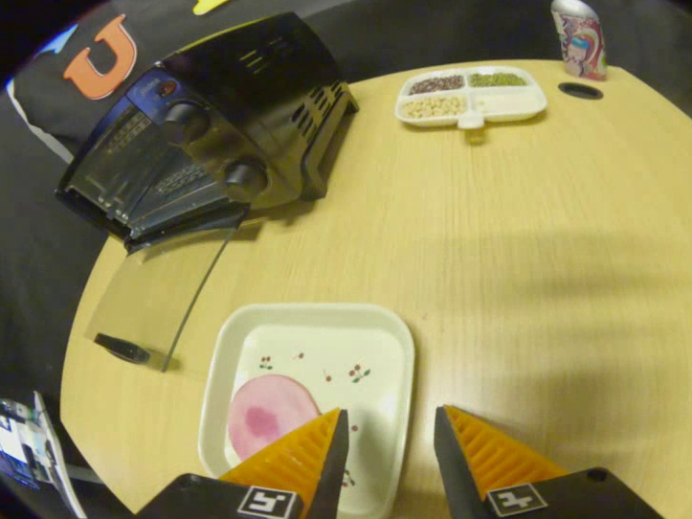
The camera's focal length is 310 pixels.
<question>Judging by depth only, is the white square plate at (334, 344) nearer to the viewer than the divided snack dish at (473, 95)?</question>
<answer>Yes</answer>
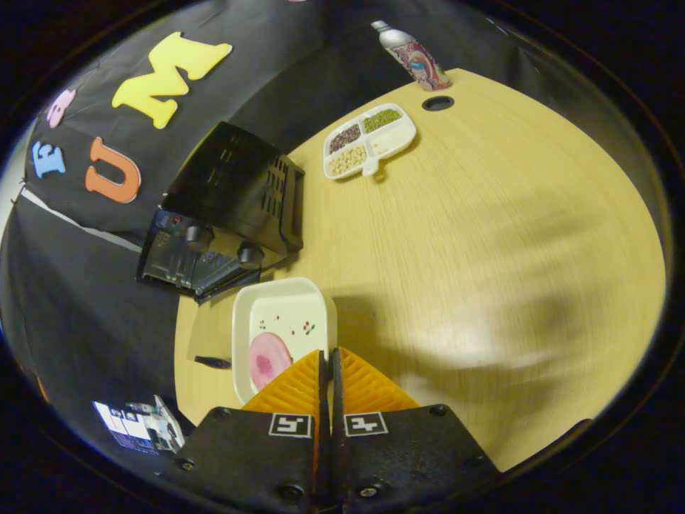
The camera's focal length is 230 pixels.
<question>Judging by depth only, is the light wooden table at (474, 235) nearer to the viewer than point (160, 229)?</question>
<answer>Yes</answer>
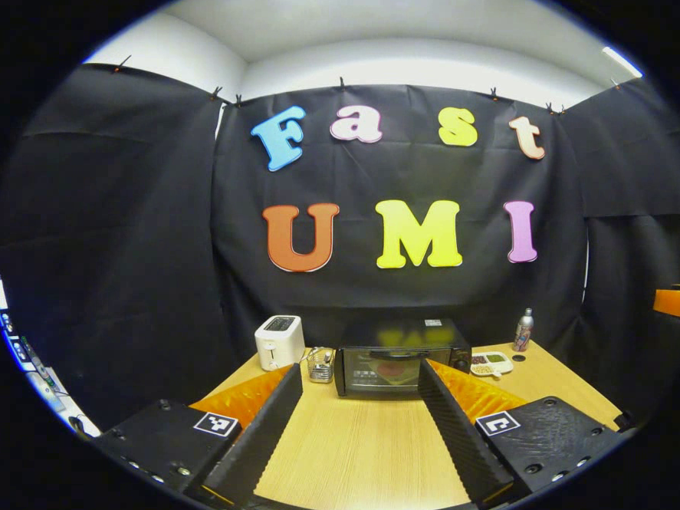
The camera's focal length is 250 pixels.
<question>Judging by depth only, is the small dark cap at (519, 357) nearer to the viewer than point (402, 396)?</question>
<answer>No</answer>
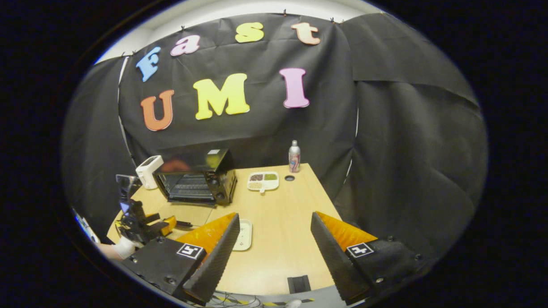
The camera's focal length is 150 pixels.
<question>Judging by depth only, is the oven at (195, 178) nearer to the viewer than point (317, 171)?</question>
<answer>Yes</answer>
